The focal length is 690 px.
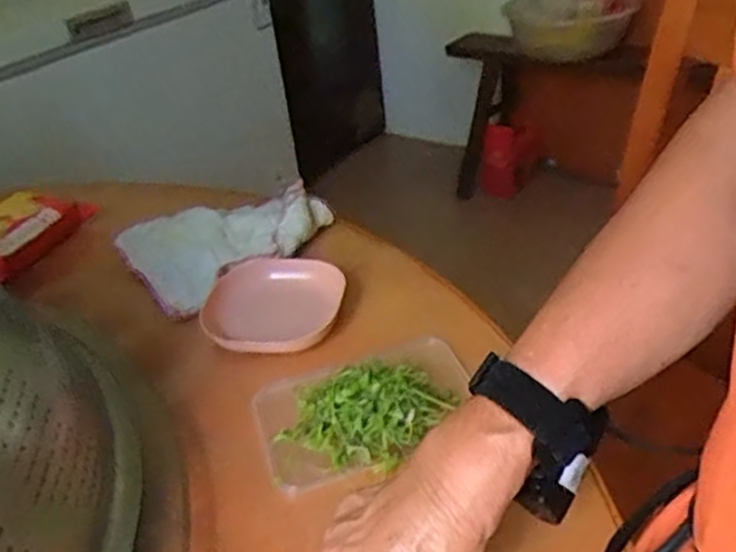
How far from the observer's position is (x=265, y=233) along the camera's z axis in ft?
2.543

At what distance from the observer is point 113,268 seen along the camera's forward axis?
75.7cm

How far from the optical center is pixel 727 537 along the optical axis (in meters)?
0.221

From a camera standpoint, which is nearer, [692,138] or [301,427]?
[692,138]

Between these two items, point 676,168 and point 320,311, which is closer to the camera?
point 676,168

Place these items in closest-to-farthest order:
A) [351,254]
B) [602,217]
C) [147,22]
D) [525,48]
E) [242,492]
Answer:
[242,492] < [351,254] < [147,22] < [525,48] < [602,217]

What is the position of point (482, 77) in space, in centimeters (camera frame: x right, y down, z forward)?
(40.4, -70.4, 244.1)

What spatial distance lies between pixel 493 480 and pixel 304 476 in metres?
0.203

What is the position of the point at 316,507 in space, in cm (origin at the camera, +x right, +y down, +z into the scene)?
(-3.6, 16.1, 48.2)

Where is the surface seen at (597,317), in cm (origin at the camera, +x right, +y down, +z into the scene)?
(11.3, 2.0, 33.7)

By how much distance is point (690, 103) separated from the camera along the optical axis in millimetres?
1017

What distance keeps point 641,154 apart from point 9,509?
37.25 inches

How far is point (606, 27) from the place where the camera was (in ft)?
6.945

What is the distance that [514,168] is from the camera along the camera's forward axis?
2.519 m

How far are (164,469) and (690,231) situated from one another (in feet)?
1.306

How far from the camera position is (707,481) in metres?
0.240

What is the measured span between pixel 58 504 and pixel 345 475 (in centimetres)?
18.6

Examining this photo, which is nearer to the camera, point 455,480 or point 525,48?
point 455,480

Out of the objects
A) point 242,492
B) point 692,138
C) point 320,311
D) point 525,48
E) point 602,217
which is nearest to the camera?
point 692,138

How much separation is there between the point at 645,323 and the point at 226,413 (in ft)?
1.218

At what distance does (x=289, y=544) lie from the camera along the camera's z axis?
1.512 feet

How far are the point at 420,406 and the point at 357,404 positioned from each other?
47mm

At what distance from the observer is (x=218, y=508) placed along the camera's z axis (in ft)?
1.615
